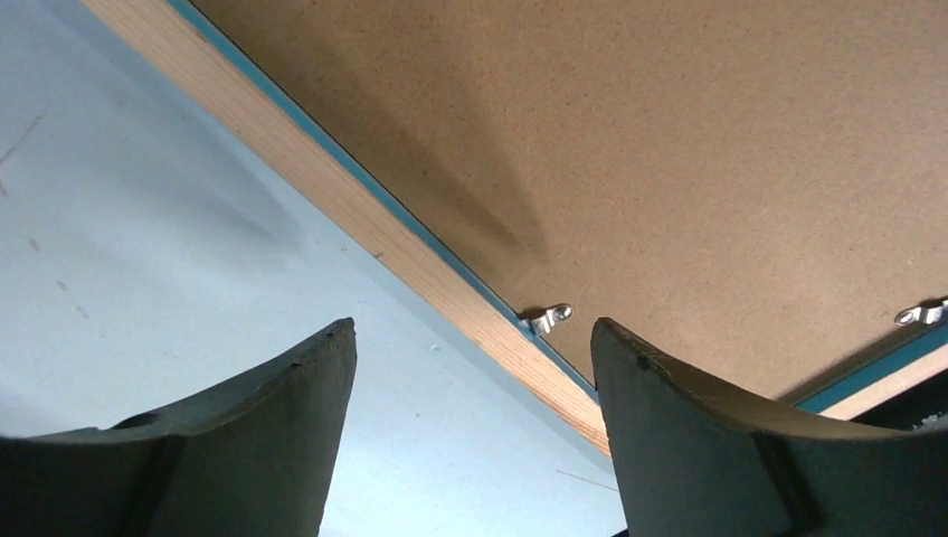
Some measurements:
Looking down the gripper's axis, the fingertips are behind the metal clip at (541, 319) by 18 mm.
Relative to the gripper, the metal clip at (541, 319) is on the right.
